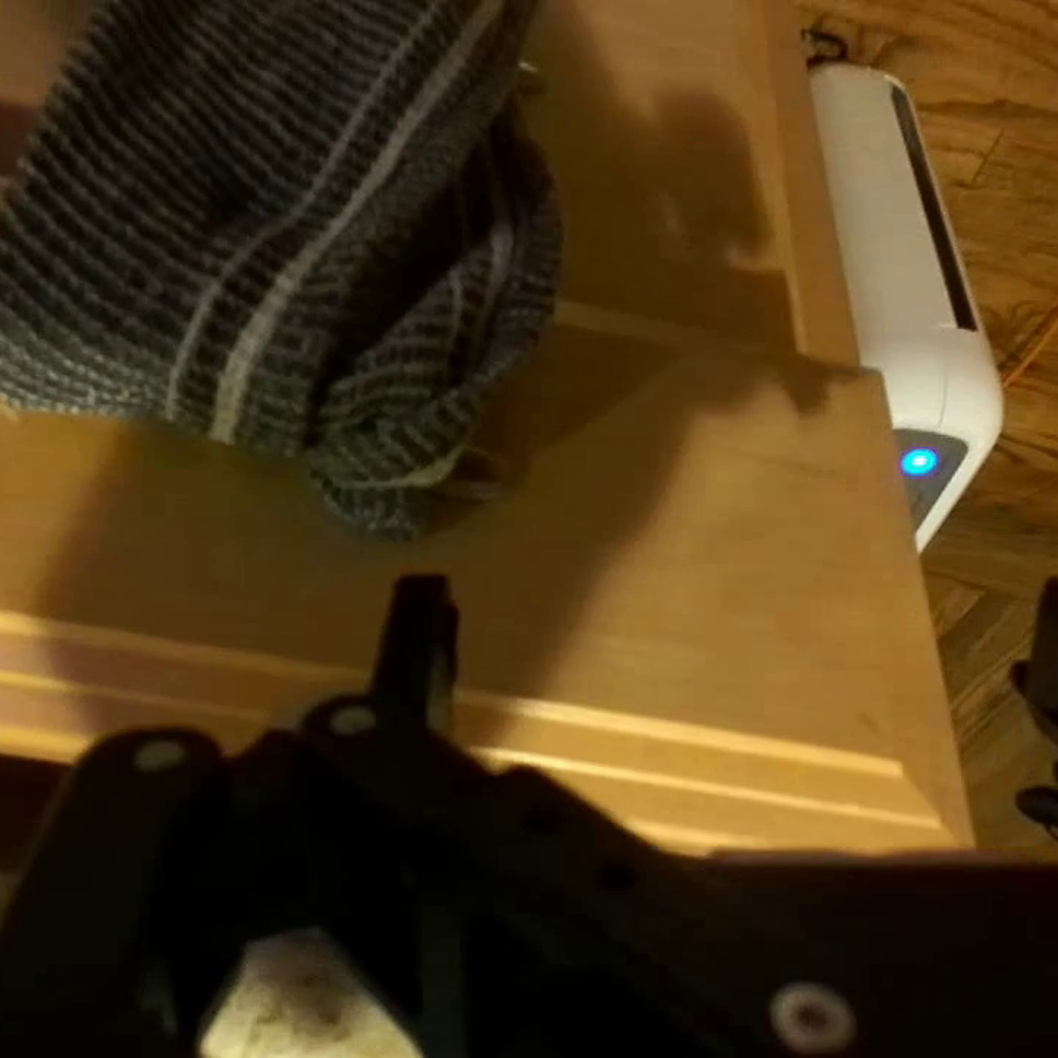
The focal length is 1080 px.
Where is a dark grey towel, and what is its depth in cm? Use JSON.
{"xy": [260, 219], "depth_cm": 20.6}
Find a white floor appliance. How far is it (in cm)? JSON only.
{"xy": [910, 250], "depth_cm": 73.3}
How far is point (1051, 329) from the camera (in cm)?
114.0
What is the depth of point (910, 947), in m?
0.086
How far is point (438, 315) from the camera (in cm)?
20.2
